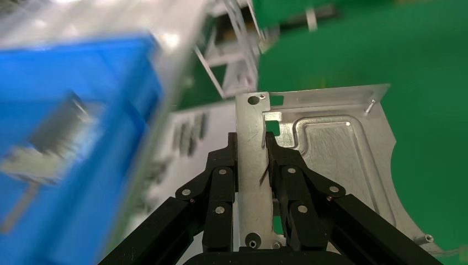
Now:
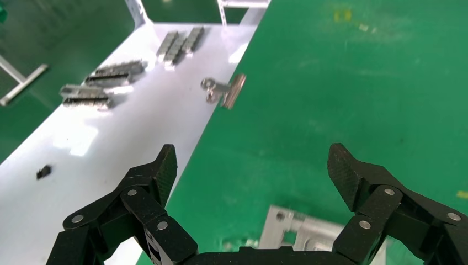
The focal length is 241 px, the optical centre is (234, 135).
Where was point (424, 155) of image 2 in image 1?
[432, 206]
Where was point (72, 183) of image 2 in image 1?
out of view
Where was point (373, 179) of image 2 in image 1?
on the gripper
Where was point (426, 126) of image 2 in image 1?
[427, 176]
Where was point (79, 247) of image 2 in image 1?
on the gripper
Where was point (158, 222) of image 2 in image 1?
on the gripper
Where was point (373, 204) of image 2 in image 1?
on the gripper
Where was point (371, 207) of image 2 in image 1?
on the gripper
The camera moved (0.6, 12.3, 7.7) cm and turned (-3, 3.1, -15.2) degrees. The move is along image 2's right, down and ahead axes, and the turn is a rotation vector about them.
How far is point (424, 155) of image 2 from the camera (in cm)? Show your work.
Match in image 1: (432, 206)
Lens distortion: small
With the camera's turn undone = (432, 206) rotated by (3, -3.1, 15.2) degrees = (386, 235)
Disparity in y = 235 - 155 = 80 px
Pixels from centre = 235 - 135 = 100 px
Depth = (focal length · move down - pixels from centre · move ahead) / disparity = (241 · 12.3 - 100 · 7.7) / 80 = (2964.3 - 770) / 80 = 2194.3 / 80 = 27.4 cm
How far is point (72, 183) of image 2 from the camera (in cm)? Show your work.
Match in image 1: out of view, so can't triangulate
Depth ≈ 44.0 cm
